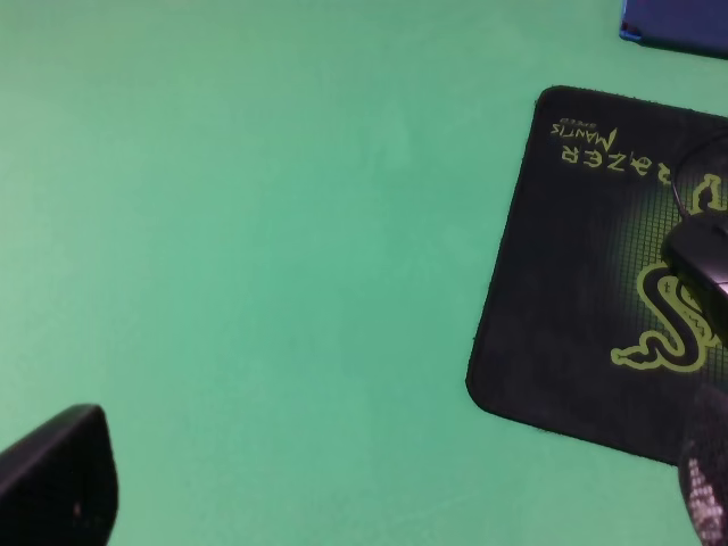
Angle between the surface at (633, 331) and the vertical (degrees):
89
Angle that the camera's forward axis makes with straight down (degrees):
31
